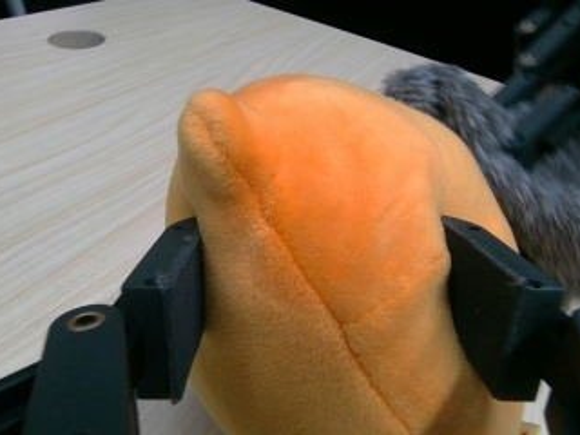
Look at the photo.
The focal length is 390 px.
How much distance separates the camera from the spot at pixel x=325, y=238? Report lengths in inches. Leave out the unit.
3.0
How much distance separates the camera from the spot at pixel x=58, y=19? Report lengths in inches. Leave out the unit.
16.0
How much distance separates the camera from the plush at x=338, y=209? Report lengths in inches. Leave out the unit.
3.1
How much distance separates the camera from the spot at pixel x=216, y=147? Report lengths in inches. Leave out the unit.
2.9
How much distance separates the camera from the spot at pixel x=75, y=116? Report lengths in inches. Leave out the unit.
10.8
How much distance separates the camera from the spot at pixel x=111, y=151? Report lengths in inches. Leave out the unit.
9.9
